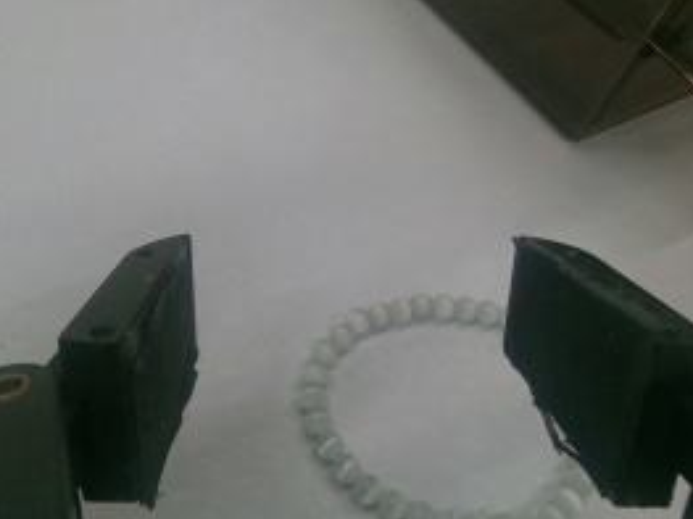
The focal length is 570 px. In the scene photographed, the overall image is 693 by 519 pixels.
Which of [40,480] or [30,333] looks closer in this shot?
[40,480]

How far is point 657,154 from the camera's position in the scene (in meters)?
0.20

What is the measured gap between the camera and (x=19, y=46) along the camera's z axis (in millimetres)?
179

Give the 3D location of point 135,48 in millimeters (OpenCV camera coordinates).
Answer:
(-71, -71, 187)

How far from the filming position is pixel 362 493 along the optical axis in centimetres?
11.7

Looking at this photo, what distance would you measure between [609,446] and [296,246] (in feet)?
0.30

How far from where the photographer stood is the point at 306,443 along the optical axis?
12.2 cm

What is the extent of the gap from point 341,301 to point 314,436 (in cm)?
3.5

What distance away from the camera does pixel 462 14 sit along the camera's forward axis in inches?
8.28

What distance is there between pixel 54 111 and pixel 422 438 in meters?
0.14

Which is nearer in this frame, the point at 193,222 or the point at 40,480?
the point at 40,480

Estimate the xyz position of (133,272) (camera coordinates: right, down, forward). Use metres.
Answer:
(-0.032, 0.002, 0.082)

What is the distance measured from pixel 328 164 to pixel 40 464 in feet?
0.43

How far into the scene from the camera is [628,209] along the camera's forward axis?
18.0 centimetres

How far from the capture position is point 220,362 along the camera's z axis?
129mm

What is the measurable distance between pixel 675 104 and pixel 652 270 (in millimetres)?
82

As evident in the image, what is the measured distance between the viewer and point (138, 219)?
147mm

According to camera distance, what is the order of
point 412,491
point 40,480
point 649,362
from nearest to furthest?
1. point 40,480
2. point 649,362
3. point 412,491

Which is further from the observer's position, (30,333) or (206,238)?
(206,238)

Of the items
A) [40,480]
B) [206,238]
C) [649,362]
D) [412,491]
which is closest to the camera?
[40,480]

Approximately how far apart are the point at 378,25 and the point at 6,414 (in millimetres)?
194

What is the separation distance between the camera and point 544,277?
9.3 centimetres

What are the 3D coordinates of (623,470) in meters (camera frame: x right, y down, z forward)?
(0.035, 0.027, 0.076)
